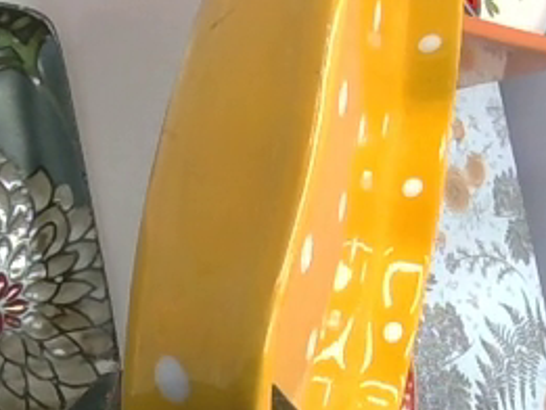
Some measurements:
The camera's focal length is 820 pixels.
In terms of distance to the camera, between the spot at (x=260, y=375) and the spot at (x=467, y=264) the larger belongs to the spot at (x=467, y=264).
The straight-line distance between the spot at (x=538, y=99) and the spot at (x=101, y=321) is five hundred sixty-eight millimetres.
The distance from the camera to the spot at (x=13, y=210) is three hundred eighty millimetres.
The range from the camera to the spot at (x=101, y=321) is three hundred eighty-six millimetres.
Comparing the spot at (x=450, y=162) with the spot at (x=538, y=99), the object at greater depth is the spot at (x=538, y=99).
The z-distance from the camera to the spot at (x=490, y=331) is seven hundred thirteen millimetres.
